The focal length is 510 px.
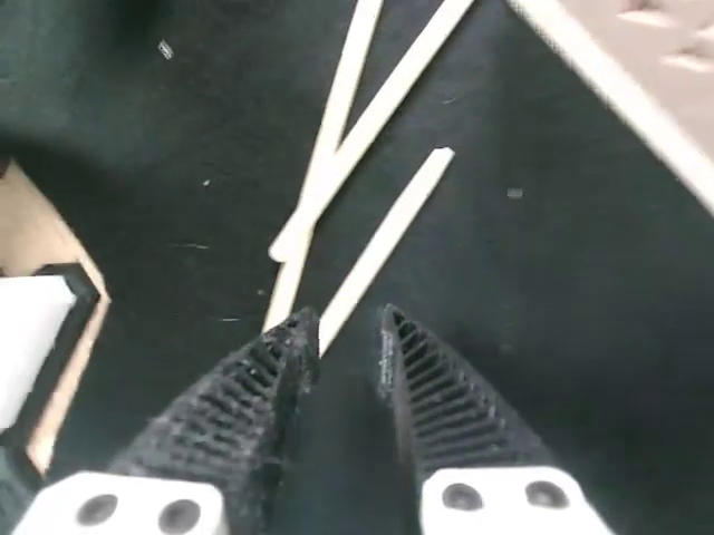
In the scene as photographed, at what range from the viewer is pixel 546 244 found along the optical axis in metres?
0.161

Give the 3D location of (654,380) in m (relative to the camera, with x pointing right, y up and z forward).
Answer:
(0.095, -0.037, 0.159)

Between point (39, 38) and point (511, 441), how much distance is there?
0.189m

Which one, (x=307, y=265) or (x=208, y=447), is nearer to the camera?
(x=208, y=447)

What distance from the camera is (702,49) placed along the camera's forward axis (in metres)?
0.111

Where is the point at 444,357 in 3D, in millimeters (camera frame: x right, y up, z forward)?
(21, -22, 115)

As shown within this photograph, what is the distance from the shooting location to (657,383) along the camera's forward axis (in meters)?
0.159

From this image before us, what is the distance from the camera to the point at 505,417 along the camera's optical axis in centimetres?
9.7

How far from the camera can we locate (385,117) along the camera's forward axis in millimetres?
165

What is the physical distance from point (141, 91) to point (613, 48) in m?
0.143

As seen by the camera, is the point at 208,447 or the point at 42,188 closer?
the point at 208,447

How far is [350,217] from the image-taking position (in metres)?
0.165

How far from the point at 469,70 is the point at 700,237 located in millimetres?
90

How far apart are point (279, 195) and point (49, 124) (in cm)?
8.1

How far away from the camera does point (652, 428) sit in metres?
0.158

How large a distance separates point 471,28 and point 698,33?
7.1 cm

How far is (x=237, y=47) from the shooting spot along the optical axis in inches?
6.63

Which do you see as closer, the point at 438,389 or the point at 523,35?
the point at 438,389

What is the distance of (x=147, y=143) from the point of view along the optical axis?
169 mm

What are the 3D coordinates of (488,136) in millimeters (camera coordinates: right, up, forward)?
(44, 40, 163)

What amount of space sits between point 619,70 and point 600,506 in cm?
13.0
